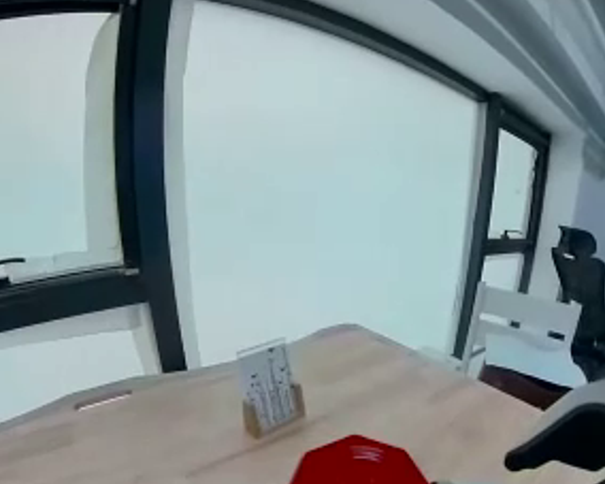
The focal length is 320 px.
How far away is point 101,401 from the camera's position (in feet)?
1.77

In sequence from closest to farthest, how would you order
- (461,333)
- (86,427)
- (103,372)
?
(86,427) → (103,372) → (461,333)

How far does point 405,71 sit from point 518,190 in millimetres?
1319

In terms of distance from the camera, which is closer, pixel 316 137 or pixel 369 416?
pixel 369 416

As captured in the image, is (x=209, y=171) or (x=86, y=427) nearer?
(x=86, y=427)

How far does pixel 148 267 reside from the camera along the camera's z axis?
0.83 m

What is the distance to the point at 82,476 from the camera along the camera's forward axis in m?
0.35

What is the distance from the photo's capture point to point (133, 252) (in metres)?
0.83

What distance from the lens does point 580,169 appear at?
190.6 cm

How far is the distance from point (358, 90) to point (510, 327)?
1.04m

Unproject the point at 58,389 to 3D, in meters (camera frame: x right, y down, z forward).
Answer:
(-0.718, 0.375, 0.759)

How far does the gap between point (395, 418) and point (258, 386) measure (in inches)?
9.51

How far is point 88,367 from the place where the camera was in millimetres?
808

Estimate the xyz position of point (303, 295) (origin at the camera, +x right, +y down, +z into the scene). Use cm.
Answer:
(0.2, 19.9, 120.8)

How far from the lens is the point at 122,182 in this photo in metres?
0.80

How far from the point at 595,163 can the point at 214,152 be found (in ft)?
10.09

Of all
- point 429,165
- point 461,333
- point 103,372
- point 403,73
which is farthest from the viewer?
point 461,333

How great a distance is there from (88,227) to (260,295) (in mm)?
576

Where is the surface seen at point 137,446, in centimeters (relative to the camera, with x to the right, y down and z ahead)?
(-27.4, 30.6, 41.9)

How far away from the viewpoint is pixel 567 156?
6.509 feet

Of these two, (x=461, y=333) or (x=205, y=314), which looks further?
(x=461, y=333)

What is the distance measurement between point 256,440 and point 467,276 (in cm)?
168.3

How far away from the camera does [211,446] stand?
425 mm
